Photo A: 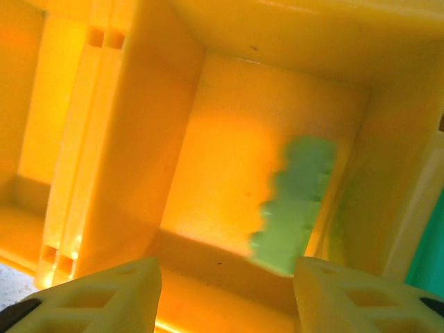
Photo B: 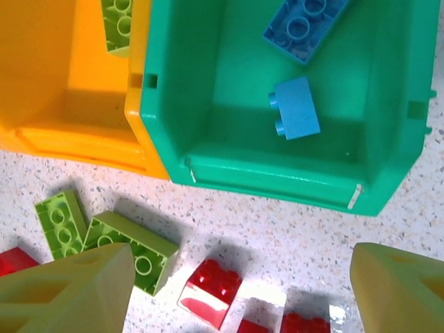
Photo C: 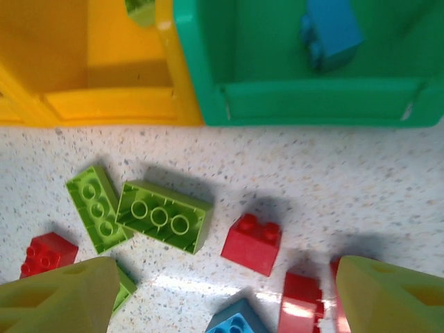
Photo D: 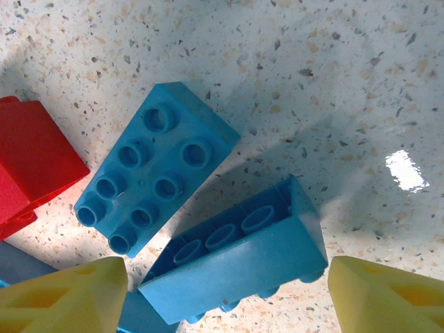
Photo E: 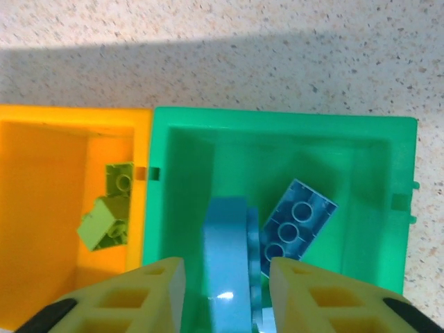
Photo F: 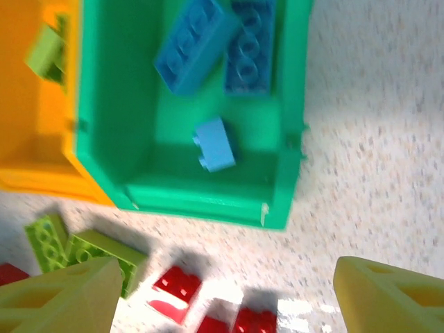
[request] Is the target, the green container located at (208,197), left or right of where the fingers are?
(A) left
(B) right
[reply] (A) left
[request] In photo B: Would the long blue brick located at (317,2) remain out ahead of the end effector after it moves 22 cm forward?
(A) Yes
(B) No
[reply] (B) No
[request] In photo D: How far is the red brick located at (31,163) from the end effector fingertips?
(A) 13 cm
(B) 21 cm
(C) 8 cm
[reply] (C) 8 cm
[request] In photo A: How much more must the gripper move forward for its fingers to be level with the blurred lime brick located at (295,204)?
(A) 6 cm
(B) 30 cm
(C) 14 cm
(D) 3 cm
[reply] (A) 6 cm
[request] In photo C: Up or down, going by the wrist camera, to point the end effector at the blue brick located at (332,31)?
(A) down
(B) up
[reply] (B) up
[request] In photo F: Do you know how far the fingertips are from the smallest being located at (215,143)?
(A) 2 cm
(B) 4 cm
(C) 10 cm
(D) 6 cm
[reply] (C) 10 cm
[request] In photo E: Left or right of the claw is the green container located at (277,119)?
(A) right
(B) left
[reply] (A) right
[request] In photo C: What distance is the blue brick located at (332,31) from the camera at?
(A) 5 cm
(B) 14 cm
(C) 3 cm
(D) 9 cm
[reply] (B) 14 cm
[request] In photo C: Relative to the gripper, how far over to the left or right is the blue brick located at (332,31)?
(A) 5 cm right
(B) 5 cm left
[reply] (A) 5 cm right
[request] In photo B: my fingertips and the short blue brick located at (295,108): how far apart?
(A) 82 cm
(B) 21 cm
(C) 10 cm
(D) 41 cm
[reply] (C) 10 cm
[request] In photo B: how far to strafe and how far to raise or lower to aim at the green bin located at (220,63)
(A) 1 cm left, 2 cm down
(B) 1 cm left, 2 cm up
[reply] (B) 1 cm left, 2 cm up
